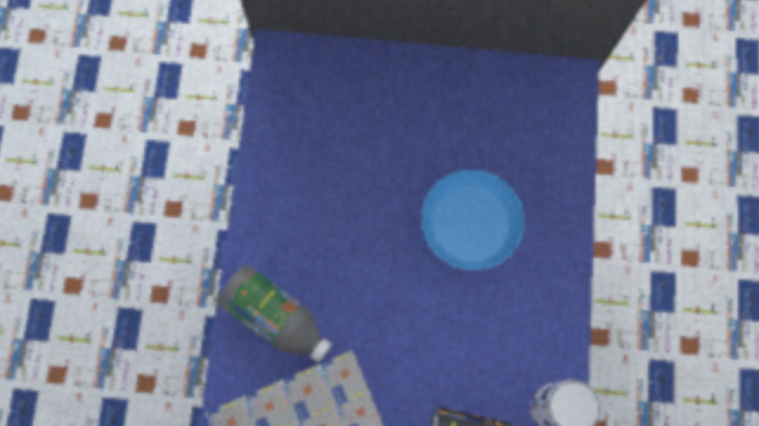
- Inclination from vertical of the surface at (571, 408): 90°
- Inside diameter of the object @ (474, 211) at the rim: 142 mm
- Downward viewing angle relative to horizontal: 77°
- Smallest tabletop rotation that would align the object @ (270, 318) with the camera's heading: 56°
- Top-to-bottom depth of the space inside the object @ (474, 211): 27 mm
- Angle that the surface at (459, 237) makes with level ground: 0°
